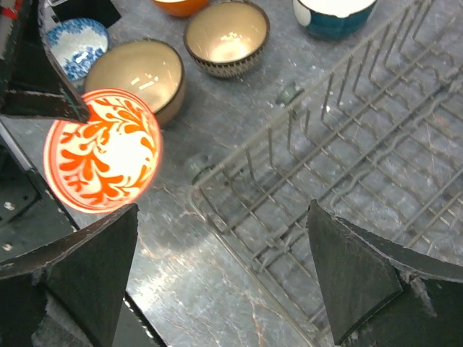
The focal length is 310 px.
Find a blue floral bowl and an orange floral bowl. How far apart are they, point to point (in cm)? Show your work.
Blue floral bowl: pixel (332, 18), depth ≈ 38.3 cm
Orange floral bowl: pixel (102, 153), depth ≈ 32.3 cm
Difference in the image plane ≈ 31.1 cm
Depth difference = 38.3 - 32.3 = 6.0 cm
Distance = √(difference in the image plane² + depth difference²) = √(31.1² + 6.0²) = 31.7 cm
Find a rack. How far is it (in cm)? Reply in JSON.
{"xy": [398, 144], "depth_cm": 37.0}
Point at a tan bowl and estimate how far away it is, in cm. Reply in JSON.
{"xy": [140, 69], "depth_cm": 42.9}
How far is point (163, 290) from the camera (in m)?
0.347
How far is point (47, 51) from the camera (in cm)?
23.7
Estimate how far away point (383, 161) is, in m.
0.365
